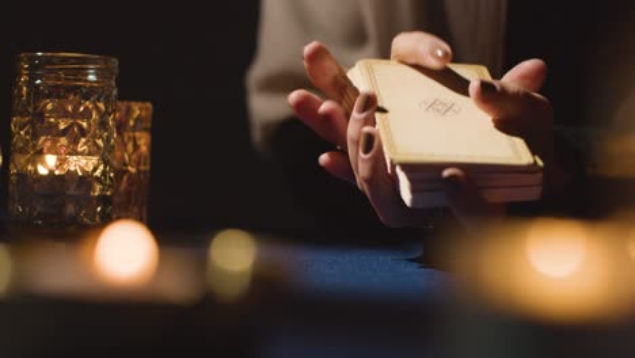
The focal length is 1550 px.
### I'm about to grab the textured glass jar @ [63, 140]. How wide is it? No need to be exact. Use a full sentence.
The true width of the textured glass jar @ [63, 140] is 6 cm.

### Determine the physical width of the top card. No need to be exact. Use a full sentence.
Edge to edge, the top card spans 7 cm.

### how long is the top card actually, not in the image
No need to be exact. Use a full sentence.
The longest side of the top card is approximately 12 cm.

